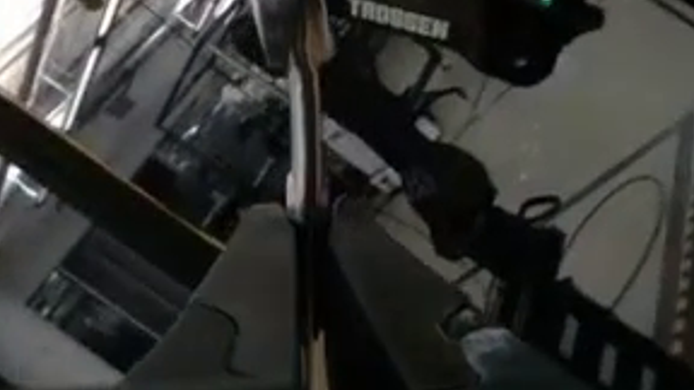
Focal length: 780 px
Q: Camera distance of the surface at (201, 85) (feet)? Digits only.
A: 14.8
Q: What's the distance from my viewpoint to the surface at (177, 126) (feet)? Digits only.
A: 14.6
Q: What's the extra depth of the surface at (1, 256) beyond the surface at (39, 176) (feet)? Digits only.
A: 12.9
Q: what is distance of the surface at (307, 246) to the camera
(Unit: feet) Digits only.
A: 0.3
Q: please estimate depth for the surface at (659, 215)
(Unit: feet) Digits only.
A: 7.3
